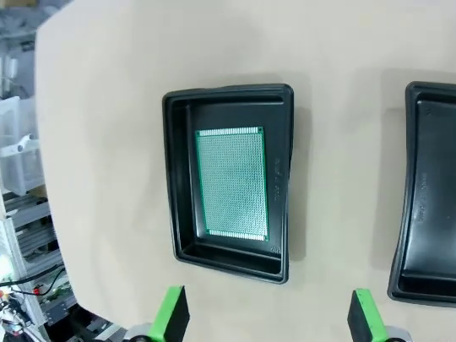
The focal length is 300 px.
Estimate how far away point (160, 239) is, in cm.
38.7
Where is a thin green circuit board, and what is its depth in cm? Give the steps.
Position in the image: (229, 152)
Edge pixels: (229, 128), (236, 237)
Size in the image = √((236 − 229)² + (237 − 128)²) = 109 px
True size ≈ 12.0 cm
Distance from the camera = focal length × true size / size in the image = 300 × 12.0 / 109 = 33.0 cm
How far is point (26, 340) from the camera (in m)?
1.14
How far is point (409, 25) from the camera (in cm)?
20.8
